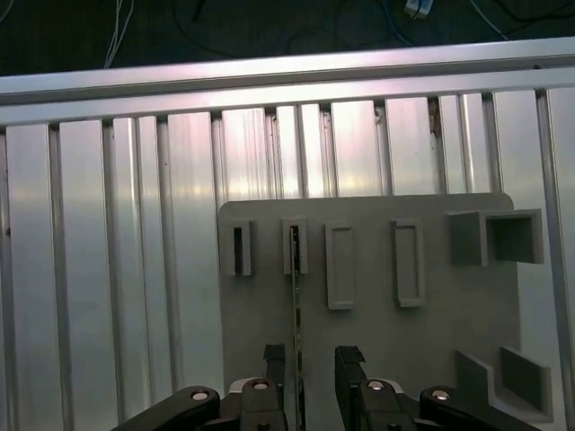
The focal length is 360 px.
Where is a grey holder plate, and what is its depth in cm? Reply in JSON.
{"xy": [386, 287], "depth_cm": 24.4}
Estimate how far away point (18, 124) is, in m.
0.259
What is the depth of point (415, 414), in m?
0.108
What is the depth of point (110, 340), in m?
0.252
